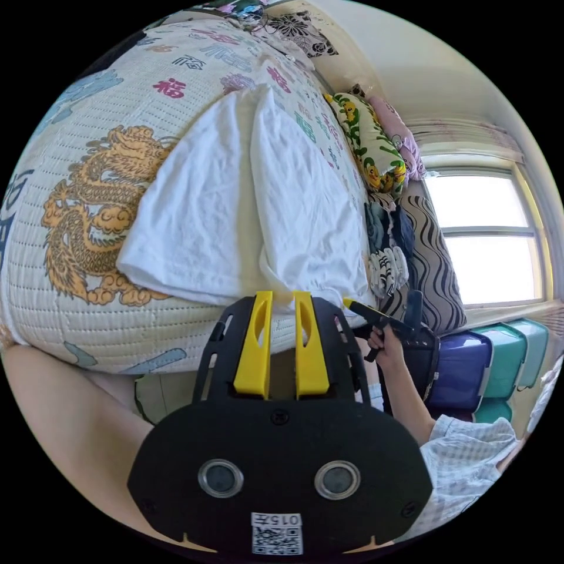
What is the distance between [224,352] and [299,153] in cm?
41.9

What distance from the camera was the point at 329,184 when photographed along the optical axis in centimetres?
42.2

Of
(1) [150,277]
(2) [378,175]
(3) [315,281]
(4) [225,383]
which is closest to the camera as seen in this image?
(4) [225,383]

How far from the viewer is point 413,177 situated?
41.76 inches

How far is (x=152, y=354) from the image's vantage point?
0.129 metres

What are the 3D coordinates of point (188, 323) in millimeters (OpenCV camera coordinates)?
(-98, 36, 151)

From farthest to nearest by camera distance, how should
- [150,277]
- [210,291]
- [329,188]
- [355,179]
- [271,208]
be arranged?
[355,179], [329,188], [271,208], [210,291], [150,277]

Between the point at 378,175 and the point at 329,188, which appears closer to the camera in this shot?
the point at 329,188

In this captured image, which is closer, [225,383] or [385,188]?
[225,383]

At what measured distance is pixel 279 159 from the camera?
250mm

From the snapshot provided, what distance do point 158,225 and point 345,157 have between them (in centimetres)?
96.1

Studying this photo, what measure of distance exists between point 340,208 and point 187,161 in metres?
0.451

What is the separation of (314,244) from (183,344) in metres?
0.281

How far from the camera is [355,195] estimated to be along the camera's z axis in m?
0.711

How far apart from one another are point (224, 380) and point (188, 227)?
0.494 feet

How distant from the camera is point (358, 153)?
0.966 m

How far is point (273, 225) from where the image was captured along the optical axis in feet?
0.739

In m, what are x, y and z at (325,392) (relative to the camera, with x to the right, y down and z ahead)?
(0.017, 0.044, 0.060)

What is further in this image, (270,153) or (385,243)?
(385,243)

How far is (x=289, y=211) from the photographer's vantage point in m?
0.257

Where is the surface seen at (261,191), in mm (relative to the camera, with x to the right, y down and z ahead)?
(-31, -138, 213)

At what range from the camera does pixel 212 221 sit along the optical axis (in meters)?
0.168

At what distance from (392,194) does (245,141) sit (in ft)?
5.327
